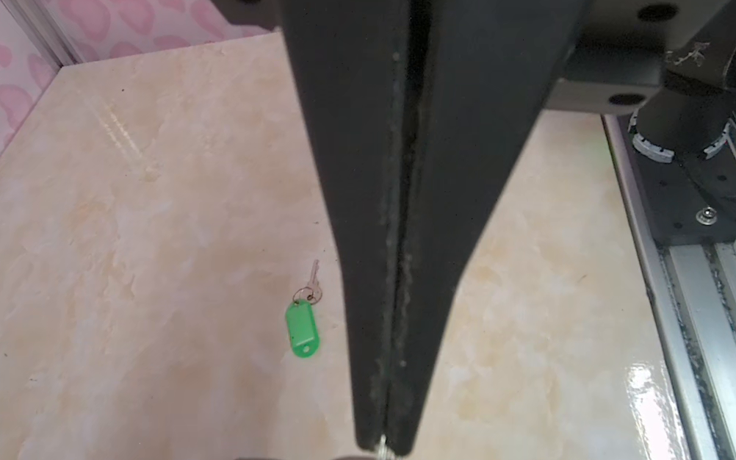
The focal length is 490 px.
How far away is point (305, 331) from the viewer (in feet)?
1.249

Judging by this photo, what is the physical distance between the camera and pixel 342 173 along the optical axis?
0.076m

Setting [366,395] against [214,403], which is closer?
[366,395]

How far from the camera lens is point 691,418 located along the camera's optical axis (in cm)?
29.4

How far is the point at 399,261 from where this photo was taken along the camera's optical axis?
3.15 inches

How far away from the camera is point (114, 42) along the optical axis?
0.773 meters

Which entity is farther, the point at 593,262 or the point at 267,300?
the point at 267,300

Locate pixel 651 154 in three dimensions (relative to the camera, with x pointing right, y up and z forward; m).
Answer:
(0.227, 0.055, 0.403)

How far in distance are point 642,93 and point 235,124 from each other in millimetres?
512

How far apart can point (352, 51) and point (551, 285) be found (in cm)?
33.2

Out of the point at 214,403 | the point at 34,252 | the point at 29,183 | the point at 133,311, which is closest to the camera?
the point at 214,403

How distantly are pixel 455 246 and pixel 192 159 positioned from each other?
0.520 meters

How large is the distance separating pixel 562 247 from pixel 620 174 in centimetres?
8.6

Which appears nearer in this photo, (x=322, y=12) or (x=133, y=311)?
(x=322, y=12)

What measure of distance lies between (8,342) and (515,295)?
1.464 feet

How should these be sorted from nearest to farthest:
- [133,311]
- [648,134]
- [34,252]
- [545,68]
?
1. [545,68]
2. [648,134]
3. [133,311]
4. [34,252]

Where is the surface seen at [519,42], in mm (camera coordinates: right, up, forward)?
(20, 23, 67)

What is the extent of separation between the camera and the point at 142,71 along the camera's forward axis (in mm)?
688

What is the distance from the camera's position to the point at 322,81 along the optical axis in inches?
2.87

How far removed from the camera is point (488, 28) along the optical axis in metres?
0.067

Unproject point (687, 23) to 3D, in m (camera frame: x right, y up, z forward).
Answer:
(0.059, 0.035, 0.093)

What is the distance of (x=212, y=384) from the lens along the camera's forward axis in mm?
373

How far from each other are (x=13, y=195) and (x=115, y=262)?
0.209 metres
